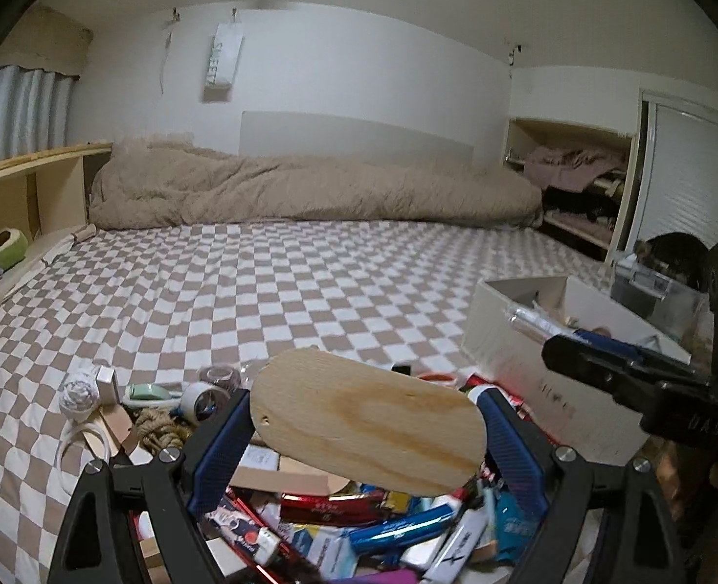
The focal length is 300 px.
At which pixel can you see an oval wooden board, and how far away, in cm?
Answer:
(367, 423), 9.7 cm
From the spot at pixel (366, 281), how far is the spot at pixel (357, 462) (cm)?
Answer:
52.5
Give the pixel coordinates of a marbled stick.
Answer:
marbled stick not found
What is the distance between the spot at pixel (288, 314) and the spot at pixel (603, 406), measured point to point (cm)?
Answer:
44.6
Along the viewing direction, how far away is the rolled beige duvet at pixel (313, 190) (cm)?
Answer:
98.8
